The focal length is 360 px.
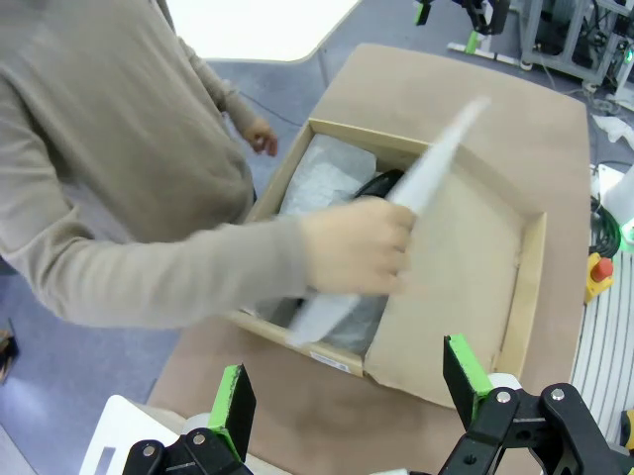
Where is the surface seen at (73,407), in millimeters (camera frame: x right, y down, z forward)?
(-1309, 884, 1478)

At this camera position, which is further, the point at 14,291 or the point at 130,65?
the point at 14,291

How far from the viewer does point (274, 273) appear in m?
0.29

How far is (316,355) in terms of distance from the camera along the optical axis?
421 millimetres

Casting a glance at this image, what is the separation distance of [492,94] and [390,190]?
0.41m

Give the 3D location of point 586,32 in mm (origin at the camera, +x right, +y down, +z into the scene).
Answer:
(1943, -1520, 1723)

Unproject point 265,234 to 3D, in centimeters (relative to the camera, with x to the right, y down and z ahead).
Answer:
(-4.2, -0.7, 29.2)

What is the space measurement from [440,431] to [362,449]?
0.11 metres

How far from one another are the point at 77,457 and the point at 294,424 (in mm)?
1757

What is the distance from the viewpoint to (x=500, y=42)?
80.64 inches

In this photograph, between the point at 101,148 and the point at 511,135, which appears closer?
the point at 101,148

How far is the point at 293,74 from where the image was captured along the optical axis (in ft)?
6.95

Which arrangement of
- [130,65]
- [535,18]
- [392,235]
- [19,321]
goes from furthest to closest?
[19,321]
[535,18]
[130,65]
[392,235]

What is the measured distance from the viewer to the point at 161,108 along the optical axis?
1.536ft

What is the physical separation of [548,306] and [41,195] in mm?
698

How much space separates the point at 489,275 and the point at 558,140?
0.39 m

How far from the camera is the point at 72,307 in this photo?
29.7cm

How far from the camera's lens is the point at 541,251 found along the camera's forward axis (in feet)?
1.56

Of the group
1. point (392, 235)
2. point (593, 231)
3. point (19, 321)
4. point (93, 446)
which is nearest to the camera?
point (392, 235)

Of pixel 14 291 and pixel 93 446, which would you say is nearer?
pixel 93 446

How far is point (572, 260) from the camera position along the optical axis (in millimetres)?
502

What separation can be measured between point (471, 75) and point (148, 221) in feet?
2.44

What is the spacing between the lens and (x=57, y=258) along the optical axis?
295 mm
